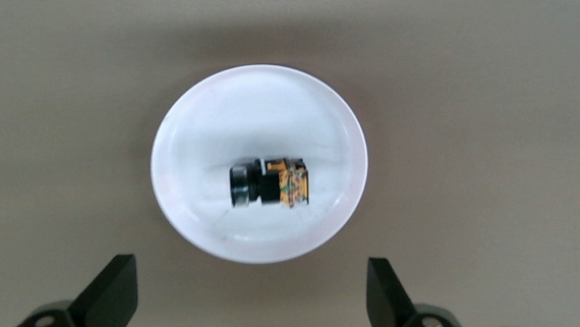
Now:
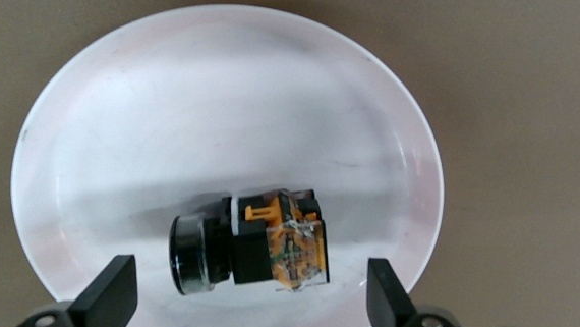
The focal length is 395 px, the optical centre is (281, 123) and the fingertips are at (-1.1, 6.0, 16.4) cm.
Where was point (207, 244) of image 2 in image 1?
[248, 180]
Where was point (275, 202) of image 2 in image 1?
[282, 162]
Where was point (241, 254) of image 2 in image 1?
[265, 186]
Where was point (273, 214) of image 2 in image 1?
[282, 167]
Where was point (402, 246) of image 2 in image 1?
[346, 192]
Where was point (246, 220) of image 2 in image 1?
[268, 169]
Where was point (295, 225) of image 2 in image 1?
[293, 171]
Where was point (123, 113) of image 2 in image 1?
[208, 112]
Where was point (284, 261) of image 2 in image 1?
[286, 191]
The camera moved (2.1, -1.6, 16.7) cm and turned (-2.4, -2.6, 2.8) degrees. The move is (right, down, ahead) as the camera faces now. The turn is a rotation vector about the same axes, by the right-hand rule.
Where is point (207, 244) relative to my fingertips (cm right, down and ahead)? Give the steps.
Match in image 1: (248, 180)
Lens distortion: small
Corrected for the turn = (248, 180) rotated by (2.4, 2.6, -2.8) degrees = (269, 164)
Disparity in y = 164 − 244 = -80 px
Pixels from centre = 164 − 123 = 41 px
Depth = (focal length × move down − pixels from centre × move ahead) / disparity = (395 × (-1.6) − 41 × 16.7) / (-80) = (-632 − 684.7) / (-80) = -1316.7 / (-80) = 16.5 cm
Right of the camera = (x − centre x) × depth / focal length = (207 − 281) × 16.5 / 395 = -3.1 cm
Down from the camera = (y − centre y) × depth / focal length = (244 − 123) × 16.5 / 395 = 5.1 cm
From the fingertips = (right, down, depth) − fingertips = (-3.1, 5.1, 16.5) − (-1.1, 6.0, 16.4) = (-2.0, -0.9, 0.1) cm
Would the fingertips close on that exact spot? maybe
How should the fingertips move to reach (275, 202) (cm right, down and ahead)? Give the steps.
Match in image 1: (282, 162)
Lens distortion: small
Corrected for the turn = (282, 162) rotated by (2.4, 2.6, -2.8) degrees = (301, 145)
Disparity in y = 145 − 202 = -57 px
Pixels from centre = 145 − 123 = 22 px
Depth = (focal length × move down − pixels from centre × move ahead) / disparity = (395 × (-1.6) − 22 × 16.7) / (-57) = (-632 − 367.4) / (-57) = -999.4 / (-57) = 17.5 cm
Right of the camera = (x − centre x) × depth / focal length = (275 − 281) × 17.5 / 395 = -0.3 cm
Down from the camera = (y − centre y) × depth / focal length = (202 − 123) × 17.5 / 395 = 3.5 cm
From the fingertips = (right, down, depth) − fingertips = (-0.3, 3.5, 17.5) − (-1.1, 6.0, 16.4) = (0.8, -2.5, 1.1) cm
Would the fingertips close on that exact spot? no
